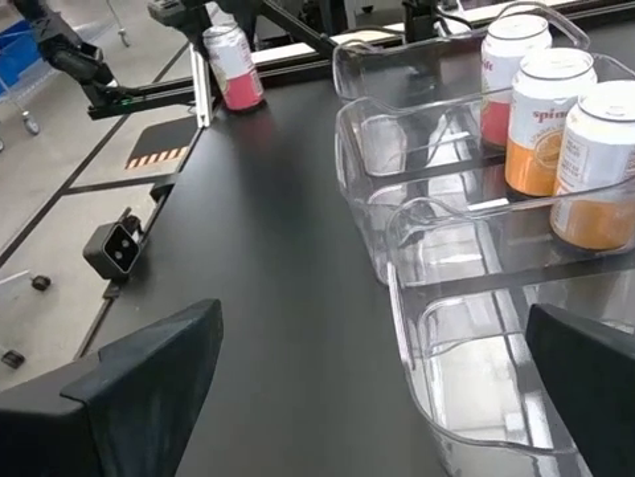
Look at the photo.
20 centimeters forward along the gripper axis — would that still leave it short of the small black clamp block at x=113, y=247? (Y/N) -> Y.
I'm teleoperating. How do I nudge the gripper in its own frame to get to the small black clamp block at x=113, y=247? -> Left: 24.6 centimeters; down: 10.9 centimeters; forward: 32.4 centimeters.
